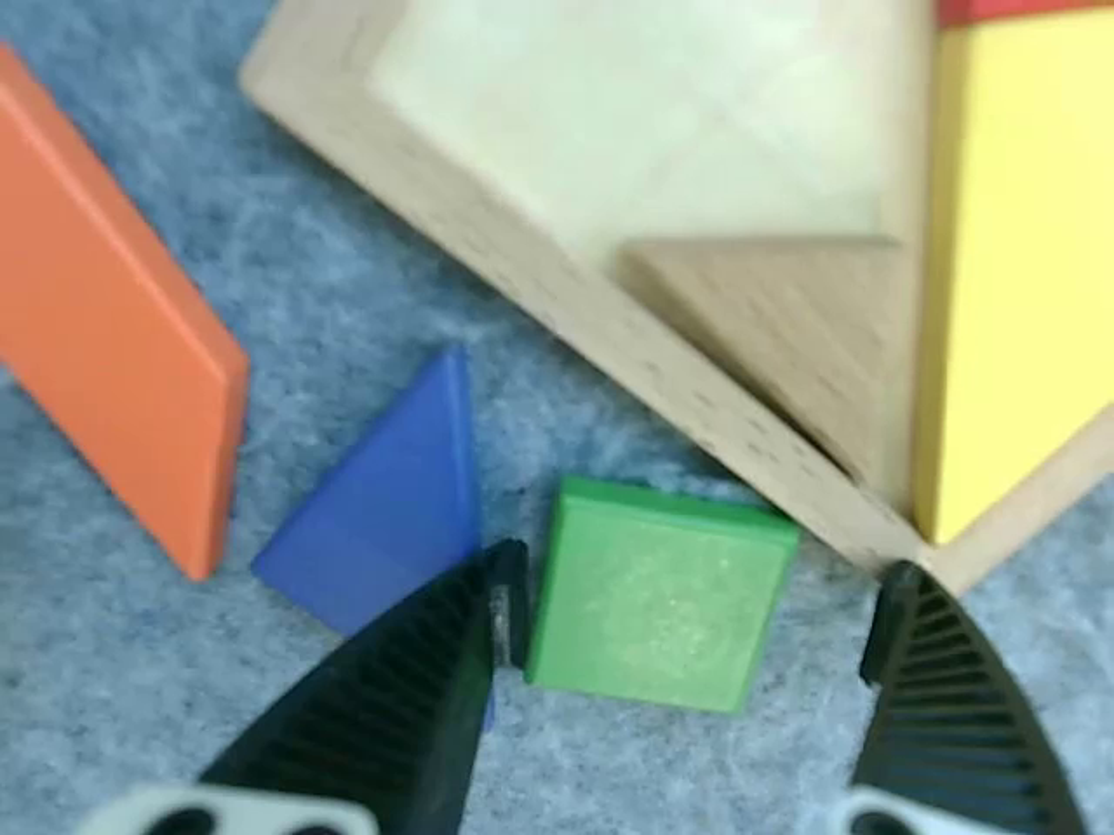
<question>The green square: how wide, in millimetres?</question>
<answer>34 millimetres</answer>
